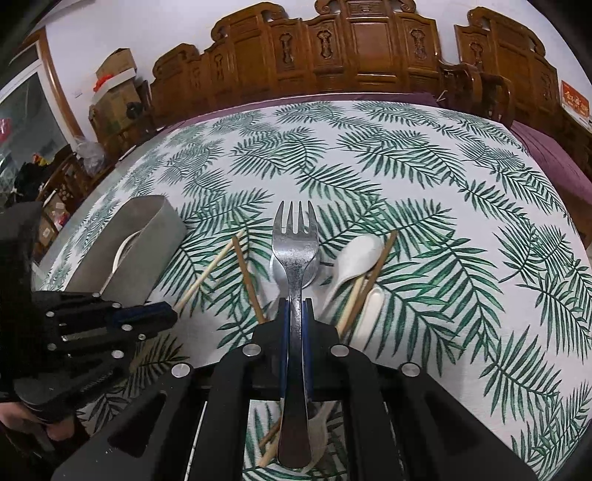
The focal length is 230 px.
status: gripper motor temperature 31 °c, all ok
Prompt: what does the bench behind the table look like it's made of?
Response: carved brown wood

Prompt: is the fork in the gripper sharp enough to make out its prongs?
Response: yes, the prongs are clear and easy to make out.

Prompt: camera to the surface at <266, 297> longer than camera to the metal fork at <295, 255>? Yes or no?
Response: yes

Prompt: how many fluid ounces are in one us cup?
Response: there are 8 us fluid ounces in one us cup.

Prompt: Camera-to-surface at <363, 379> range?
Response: 0.063 metres

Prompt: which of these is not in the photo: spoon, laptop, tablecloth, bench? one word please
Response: laptop

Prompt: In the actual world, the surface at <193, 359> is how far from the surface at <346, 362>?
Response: 0.146 metres

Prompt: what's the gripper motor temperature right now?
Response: the gripper motor is at 31 °c.

